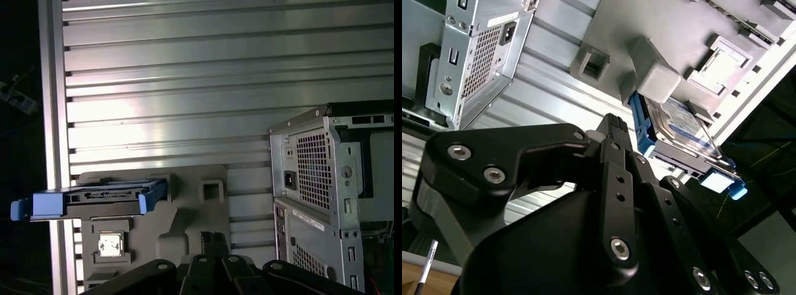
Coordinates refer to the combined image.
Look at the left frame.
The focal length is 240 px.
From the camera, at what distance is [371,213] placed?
8.10 inches

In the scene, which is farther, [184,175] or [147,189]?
[184,175]

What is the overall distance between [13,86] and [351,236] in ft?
4.87

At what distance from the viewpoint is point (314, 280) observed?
0.320ft

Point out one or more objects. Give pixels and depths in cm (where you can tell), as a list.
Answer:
- grey holder (184,214)
- table (184,93): 37.0 cm

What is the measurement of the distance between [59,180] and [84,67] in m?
0.18

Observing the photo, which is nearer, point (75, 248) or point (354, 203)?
point (354, 203)

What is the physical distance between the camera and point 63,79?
370 millimetres

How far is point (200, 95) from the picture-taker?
369 mm

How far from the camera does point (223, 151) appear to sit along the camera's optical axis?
0.37 meters

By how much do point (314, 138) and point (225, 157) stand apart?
140mm

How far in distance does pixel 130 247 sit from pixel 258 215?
19.4 cm

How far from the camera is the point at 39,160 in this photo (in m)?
1.19

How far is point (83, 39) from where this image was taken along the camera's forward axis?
0.37m

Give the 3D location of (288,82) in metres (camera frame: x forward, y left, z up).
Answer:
(0.369, -0.139, 0.105)

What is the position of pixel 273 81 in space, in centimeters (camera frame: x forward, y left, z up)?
(37.0, -11.7, 10.6)

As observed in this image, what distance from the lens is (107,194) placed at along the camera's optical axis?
21.2 cm

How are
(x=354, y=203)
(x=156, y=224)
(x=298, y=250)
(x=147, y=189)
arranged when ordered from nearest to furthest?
(x=354, y=203) < (x=147, y=189) < (x=298, y=250) < (x=156, y=224)
